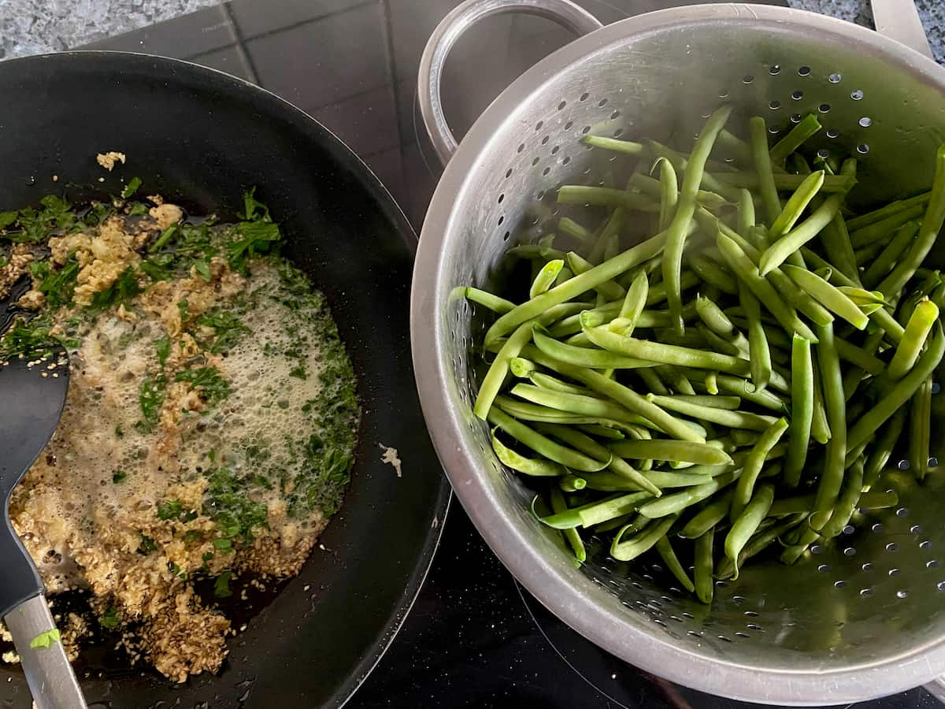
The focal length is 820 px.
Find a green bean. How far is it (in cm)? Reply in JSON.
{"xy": [687, 213], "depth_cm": 36.7}
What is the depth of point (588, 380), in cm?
35.8
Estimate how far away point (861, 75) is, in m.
0.358
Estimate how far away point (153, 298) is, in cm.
48.7
